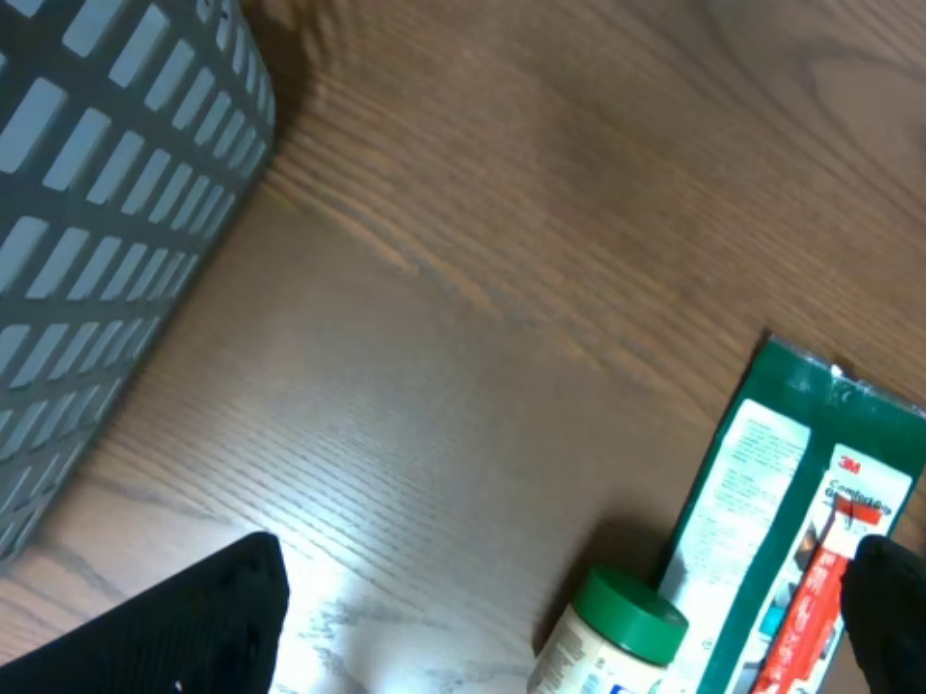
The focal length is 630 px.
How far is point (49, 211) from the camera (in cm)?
19.1
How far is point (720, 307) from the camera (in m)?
0.413
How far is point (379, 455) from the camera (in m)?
0.381
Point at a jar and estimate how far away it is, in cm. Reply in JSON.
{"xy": [614, 644], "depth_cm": 33.9}
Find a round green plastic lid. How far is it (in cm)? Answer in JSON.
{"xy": [622, 608], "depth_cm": 34.1}
